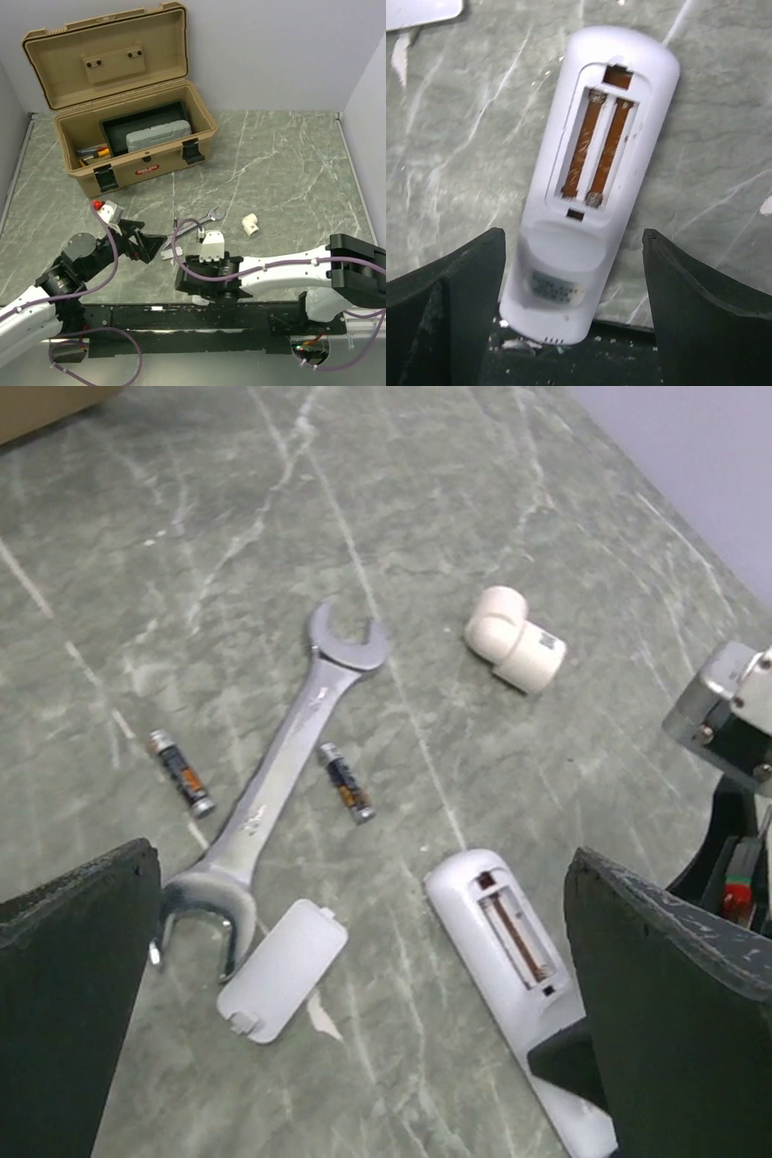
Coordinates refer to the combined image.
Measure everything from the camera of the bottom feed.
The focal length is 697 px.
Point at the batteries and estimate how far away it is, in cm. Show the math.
Pixel: (182, 774)
Edge pixels: (154, 732), (207, 813)
Apparent size = √((207 − 154)² + (813 − 732)²) = 97 px
Real size ≈ 4.3 cm
Distance from the camera = focal length × real size / apparent size = 697 × 4.3 / 97 = 30.9 cm
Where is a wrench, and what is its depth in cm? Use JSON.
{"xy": [273, 790], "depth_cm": 31.7}
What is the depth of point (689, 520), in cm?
70.4
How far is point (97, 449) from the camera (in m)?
0.38
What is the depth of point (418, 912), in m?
0.33
